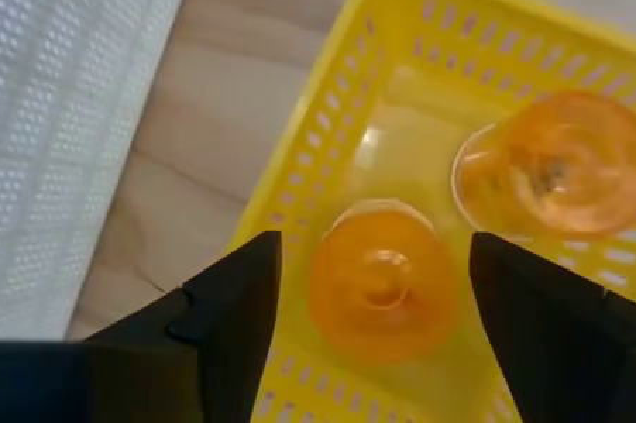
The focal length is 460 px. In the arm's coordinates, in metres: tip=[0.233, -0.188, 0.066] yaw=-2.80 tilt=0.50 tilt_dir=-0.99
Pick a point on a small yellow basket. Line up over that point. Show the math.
Small yellow basket: pixel (347, 113)
Spot straight below the gripper: (381, 245)
Gap right in the picture ≈ -0.012 m
Gap up in the picture ≈ 0.046 m
Picture right, in the arm's axes = (cos(yaw), sin(yaw)) = (cos(-2.80), sin(-2.80)) = (-0.942, -0.335)
Picture up, in the arm's axes = (-sin(yaw), cos(yaw)) = (0.335, -0.942)
Move = gap right * picture right + gap up * picture up = -0.012 * (-0.942, -0.335) + 0.046 * (0.335, -0.942) = (0.027, -0.039) m
Target = tip + move = (0.233, -0.188) + (0.027, -0.039) = (0.260, -0.227) m
Length of the move = sqrt(0.027^2 + (-0.039)^2) = 0.047 m
Lined up before the move (within 0.02 m)? 0.047 >= 0.02, so no
